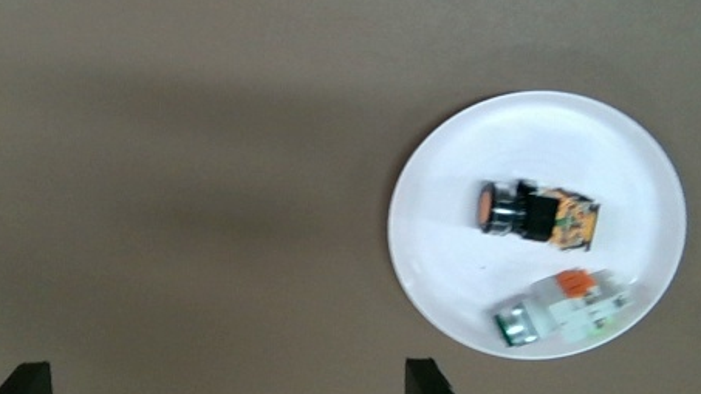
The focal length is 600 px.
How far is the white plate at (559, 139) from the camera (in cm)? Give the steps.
Actual size: about 18.7 cm
Opposite edges: (389, 225), (686, 225)
Apparent size = 686 - 389 = 297 px
Depth = focal length * actual size / apparent size = 600 * 18.7 / 297 = 37.8 cm
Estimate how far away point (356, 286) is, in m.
0.440
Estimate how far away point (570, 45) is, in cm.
38.5
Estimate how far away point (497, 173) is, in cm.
40.4
